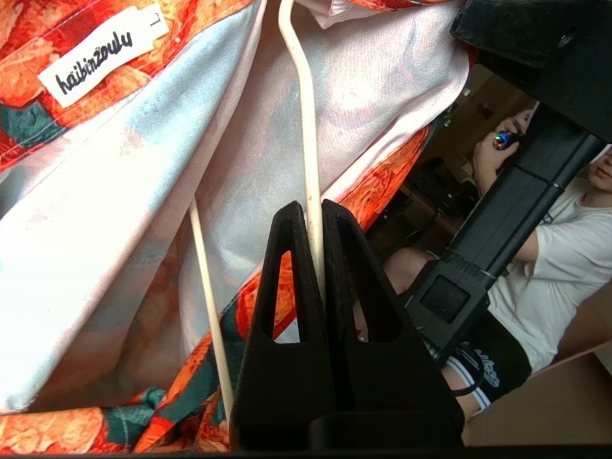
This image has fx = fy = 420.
> Range to the spot at <549, 234>? [metres] Round it. Just the number.
1.1
> Taking depth into account, what's the distance between the spot at <548, 338> and the spot at <574, 232>? [metres] Round it. Just the number.
0.4
> Identify the one closer to the camera: the spot at <574, 232> or the spot at <603, 394>.
spot at <574, 232>
> At what distance from the camera does the spot at <574, 386> appear? [metres] Round it. Just the number.
1.5
